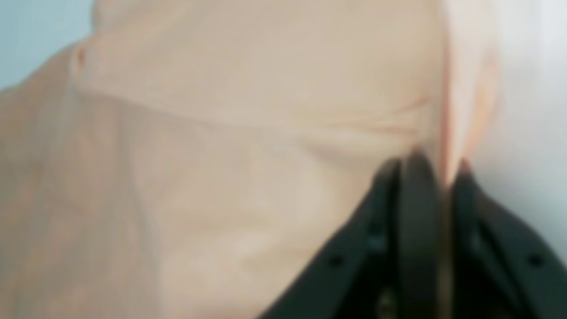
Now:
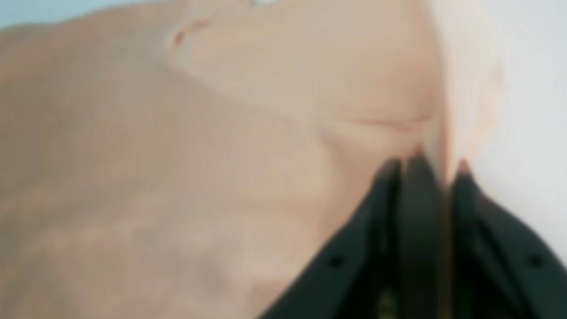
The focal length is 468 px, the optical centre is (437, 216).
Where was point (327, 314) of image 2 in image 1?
on the gripper
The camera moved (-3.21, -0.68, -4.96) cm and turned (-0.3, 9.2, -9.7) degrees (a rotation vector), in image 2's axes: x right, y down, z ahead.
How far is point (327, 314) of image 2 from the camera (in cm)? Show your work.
In image 1: it moves with the camera, so can't triangulate
Estimated depth ≈ 7.1 cm
